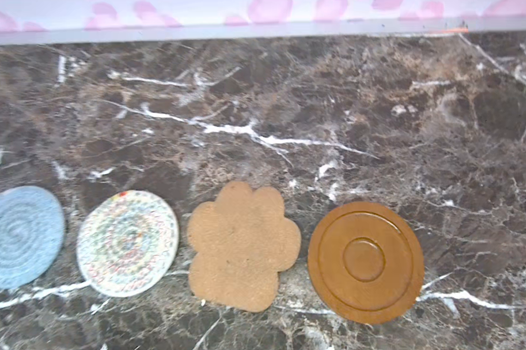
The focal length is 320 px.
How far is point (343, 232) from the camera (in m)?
0.32
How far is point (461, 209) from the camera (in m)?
0.32
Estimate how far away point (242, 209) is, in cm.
33.2
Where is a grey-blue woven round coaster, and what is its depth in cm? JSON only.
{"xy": [15, 234], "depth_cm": 34.2}
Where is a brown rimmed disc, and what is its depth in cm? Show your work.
Location: (366, 261)
Edges: (308, 262), (423, 262)
Size in the image = 423 - 308 = 115 px
Actual size: about 10.8 cm
Depth = focal length * actual size / size in the image = 320 * 10.8 / 115 = 30.1 cm
